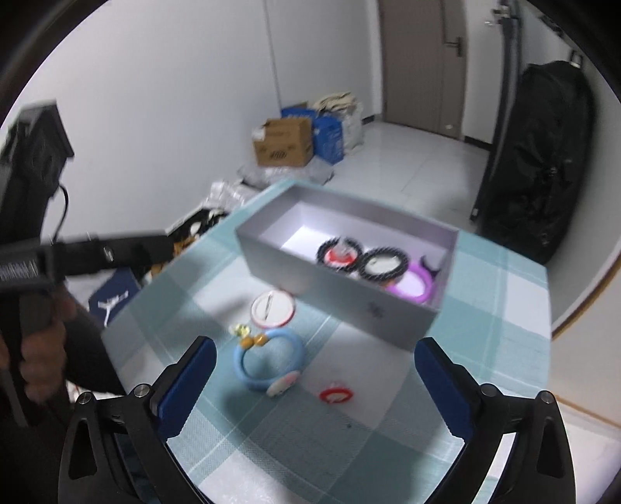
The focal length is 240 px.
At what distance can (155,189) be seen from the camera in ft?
2.677

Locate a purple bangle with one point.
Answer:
(413,287)

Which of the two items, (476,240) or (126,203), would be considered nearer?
(476,240)

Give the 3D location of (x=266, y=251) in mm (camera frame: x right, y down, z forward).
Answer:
(-42, -15, 197)

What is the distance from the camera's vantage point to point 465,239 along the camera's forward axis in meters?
0.264

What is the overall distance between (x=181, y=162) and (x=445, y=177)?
1431mm

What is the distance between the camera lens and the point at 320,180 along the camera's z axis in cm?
115.8

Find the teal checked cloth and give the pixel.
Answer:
(497, 310)

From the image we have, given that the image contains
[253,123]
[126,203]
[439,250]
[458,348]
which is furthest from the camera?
[253,123]

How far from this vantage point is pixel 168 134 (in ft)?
2.436

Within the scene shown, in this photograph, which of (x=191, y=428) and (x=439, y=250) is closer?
(x=191, y=428)

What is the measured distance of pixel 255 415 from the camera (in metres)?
0.153

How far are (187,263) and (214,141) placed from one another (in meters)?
0.956

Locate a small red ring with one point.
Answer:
[336,396]

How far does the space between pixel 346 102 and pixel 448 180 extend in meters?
0.762

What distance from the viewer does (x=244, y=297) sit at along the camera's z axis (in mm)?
232

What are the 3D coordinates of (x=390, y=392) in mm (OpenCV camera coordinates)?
(56, 93, 157)

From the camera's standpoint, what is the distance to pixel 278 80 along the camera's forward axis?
103.5 cm

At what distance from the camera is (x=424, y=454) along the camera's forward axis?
11.9 centimetres

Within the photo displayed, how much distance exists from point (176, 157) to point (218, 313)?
0.955 meters

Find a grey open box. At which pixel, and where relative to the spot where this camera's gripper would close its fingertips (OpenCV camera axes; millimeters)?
(342, 295), offset (18, -17, 48)
